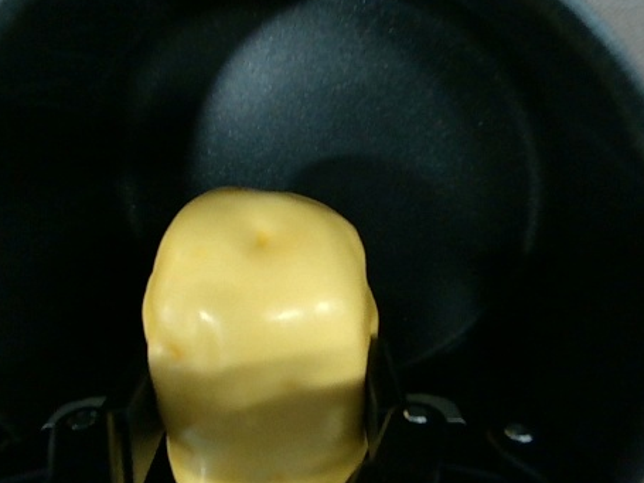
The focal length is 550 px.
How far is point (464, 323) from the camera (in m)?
0.192
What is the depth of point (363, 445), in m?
0.148
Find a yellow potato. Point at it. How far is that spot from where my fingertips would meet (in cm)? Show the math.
Where the fingertips would meet: at (264, 364), depth ≈ 16.4 cm
Yellow potato: at (261, 356), depth ≈ 13.7 cm
Forward = object depth − fingertip depth = 13.7 − 16.4 = -2.7 cm
Right of the fingertips ≈ 0.1 cm
Down from the fingertips ≈ -1.2 cm
Distance = √(forward² + right² + down²) = √((-2.7)² + 0.1² + (-1.2)²) = 3.0 cm
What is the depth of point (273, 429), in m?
0.140
